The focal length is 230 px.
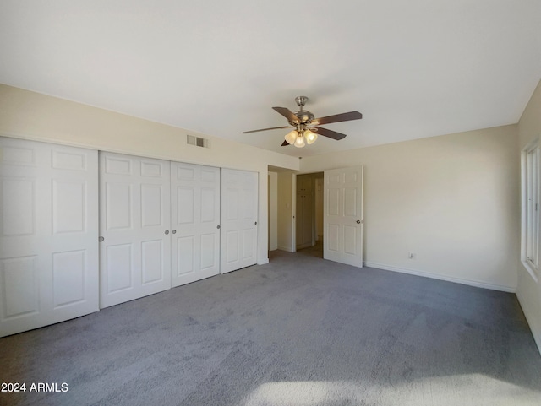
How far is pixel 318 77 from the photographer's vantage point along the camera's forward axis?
2082mm

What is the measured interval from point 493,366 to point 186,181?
156 inches

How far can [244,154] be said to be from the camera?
4398mm

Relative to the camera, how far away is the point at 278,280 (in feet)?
12.5

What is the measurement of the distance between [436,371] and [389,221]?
295 cm

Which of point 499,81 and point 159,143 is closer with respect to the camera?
point 499,81

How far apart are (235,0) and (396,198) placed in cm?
408

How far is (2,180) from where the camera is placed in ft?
7.23

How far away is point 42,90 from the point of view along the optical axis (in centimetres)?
234

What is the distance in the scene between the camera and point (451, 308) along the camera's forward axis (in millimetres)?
2840

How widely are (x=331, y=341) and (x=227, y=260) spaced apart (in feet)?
8.19

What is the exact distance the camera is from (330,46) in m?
1.67

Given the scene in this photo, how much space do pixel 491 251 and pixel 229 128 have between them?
4.36 metres

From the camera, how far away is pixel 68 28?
152 cm

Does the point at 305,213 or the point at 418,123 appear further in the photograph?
the point at 305,213

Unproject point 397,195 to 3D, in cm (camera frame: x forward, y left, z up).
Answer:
(429, -237, 14)

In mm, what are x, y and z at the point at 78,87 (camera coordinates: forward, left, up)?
(2281, 1907, 1149)

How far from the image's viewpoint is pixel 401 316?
2.63m

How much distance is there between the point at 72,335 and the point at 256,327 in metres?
1.82

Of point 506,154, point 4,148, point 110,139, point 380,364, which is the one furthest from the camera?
point 506,154

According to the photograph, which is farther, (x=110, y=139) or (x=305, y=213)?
(x=305, y=213)

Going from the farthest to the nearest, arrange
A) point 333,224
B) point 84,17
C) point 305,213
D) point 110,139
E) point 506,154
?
1. point 305,213
2. point 333,224
3. point 506,154
4. point 110,139
5. point 84,17

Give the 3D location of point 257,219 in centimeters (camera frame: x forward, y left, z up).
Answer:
(478, 27, -33)
